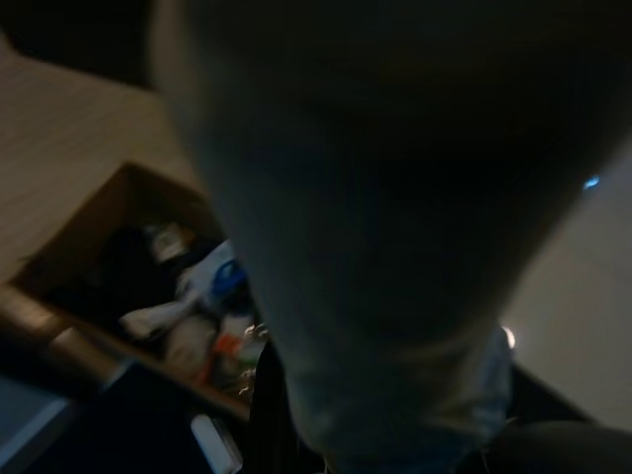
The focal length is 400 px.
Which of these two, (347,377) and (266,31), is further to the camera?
(347,377)

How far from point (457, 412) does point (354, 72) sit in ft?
0.188

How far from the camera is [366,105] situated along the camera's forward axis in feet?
0.136

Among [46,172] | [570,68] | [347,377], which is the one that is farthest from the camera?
[46,172]

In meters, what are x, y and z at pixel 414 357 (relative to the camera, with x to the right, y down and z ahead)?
(0.014, 0.018, 0.059)

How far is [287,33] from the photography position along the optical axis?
0.041 m

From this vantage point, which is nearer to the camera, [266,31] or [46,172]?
[266,31]

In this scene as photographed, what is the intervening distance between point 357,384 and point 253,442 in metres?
0.028

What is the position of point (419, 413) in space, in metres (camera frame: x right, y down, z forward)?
(0.016, 0.030, 0.066)

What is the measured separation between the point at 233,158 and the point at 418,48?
24 mm

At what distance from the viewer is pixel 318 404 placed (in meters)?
0.070

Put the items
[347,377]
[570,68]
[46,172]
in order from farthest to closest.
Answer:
[46,172] → [347,377] → [570,68]

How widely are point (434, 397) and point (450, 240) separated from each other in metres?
0.031

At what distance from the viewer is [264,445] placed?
0.250 ft

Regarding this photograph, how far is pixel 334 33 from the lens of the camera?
0.041 metres

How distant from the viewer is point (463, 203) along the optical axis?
4.5 centimetres

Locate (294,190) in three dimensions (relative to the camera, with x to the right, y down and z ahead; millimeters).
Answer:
(-3, -5, 48)

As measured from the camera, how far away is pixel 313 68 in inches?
1.62

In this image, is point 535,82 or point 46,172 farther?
point 46,172

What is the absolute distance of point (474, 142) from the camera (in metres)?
0.043

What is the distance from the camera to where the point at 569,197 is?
5.4 centimetres
